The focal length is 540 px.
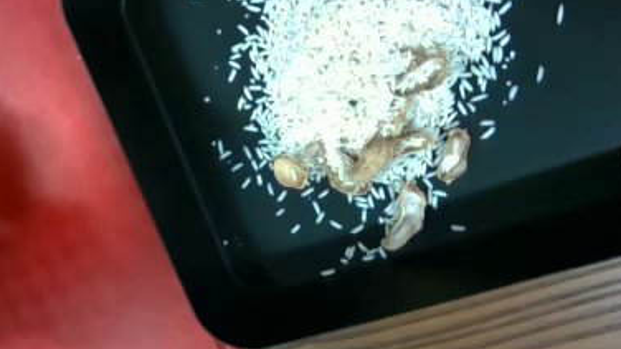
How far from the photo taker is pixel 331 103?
243 mm

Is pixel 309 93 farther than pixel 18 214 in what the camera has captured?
No

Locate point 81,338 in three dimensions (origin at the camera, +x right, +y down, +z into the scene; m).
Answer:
(-0.131, 0.093, 0.286)

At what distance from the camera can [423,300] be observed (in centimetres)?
23.9

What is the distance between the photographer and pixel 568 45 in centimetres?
24.0

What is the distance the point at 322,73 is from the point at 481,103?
0.226 feet

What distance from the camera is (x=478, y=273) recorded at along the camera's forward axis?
24.3 cm

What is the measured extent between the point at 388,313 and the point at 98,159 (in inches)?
6.25

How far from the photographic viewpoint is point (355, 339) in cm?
27.8

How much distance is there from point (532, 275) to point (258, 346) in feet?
0.39

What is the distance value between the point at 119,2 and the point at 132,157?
7.4cm

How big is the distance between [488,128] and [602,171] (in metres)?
0.05

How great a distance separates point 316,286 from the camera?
26.9cm

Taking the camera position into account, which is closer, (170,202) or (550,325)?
(170,202)

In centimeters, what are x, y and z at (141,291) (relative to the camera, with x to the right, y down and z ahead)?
(-9.2, 6.3, 27.7)

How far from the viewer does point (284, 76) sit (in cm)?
24.5

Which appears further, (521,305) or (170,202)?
(521,305)

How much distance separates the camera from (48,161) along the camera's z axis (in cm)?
26.3

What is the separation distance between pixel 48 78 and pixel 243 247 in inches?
5.06

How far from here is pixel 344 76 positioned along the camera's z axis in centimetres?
24.0

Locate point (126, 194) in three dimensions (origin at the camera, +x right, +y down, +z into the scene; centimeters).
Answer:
(-9.5, 1.0, 26.4)
